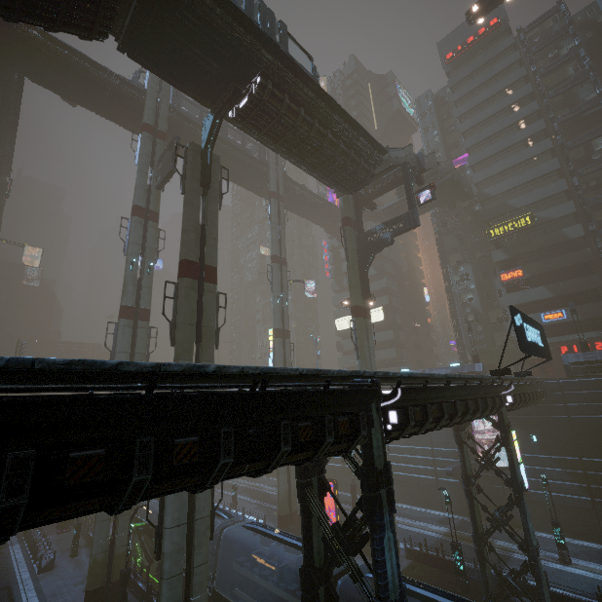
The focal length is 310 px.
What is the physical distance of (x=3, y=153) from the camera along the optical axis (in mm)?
36812

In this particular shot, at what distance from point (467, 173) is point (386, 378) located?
48809 millimetres

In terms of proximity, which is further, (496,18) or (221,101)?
(496,18)

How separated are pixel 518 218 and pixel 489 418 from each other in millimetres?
31497

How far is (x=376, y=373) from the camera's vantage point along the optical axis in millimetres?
7394

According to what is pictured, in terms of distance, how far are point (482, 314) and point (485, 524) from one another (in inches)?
955

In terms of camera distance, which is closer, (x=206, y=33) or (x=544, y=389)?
(x=206, y=33)

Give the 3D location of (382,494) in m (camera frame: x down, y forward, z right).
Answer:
(5.30, 8.53, 2.22)

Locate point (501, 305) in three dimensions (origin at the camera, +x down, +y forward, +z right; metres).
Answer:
(0.58, 41.76, 26.64)

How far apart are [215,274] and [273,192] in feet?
82.3

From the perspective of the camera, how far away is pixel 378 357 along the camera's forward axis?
171 ft

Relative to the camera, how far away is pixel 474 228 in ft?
151

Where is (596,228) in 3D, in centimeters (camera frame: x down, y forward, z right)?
(-801, 3467, 3256)

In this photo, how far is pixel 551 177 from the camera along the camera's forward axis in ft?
125

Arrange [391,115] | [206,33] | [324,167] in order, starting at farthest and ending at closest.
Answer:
[391,115]
[324,167]
[206,33]

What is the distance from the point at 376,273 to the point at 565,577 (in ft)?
139

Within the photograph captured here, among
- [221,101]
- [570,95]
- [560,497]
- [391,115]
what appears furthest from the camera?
[391,115]

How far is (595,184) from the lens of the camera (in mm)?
37094

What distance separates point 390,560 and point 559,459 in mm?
26643

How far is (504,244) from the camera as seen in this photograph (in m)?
40.4

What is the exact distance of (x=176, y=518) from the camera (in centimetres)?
1353

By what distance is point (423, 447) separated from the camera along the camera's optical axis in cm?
3354

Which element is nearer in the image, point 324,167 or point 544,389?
point 324,167
